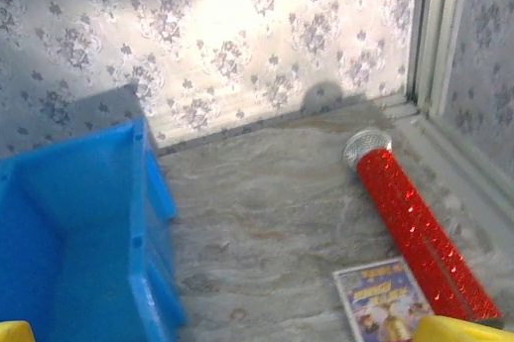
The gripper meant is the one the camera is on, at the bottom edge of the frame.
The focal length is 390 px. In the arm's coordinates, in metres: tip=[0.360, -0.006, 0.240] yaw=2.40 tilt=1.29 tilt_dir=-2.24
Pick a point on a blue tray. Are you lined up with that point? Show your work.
Blue tray: at (62, 248)
Spot straight below the gripper: below the picture
Offset right in the picture ≈ -0.240 m
Offset up in the picture ≈ 0.243 m
Picture right, in the arm's axes = (cos(yaw), sin(yaw)) = (cos(2.40), sin(2.40)) = (-0.737, 0.675)
Picture up, in the arm's axes = (-sin(yaw), cos(yaw)) = (-0.675, -0.737)
Move = offset right × picture right + offset up × picture up = -0.240 × (-0.737, 0.675) + 0.243 × (-0.675, -0.737) = (0.013, -0.341) m
Goal = tip + move = (0.360, -0.006) + (0.013, -0.341) = (0.373, -0.347) m
Distance to move = √(0.013² + (-0.341)²) = 0.341 m
Lined up (within 0.02 m)? 0.341 ≥ 0.02, so no
